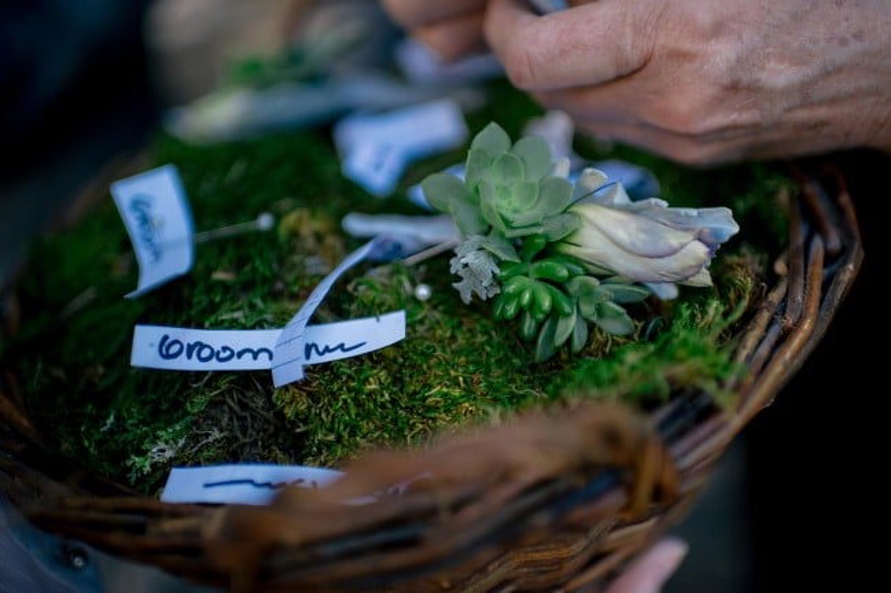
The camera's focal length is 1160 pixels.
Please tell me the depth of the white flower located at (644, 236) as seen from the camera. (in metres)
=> That's 0.312 metres.
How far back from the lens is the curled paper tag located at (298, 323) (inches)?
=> Somewhere near 12.9 inches.
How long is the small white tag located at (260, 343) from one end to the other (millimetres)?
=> It measures roughly 78 millimetres.
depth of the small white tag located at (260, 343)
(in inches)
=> Maybe 13.2 inches.
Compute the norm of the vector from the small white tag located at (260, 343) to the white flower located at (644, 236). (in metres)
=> Just about 0.113 metres.
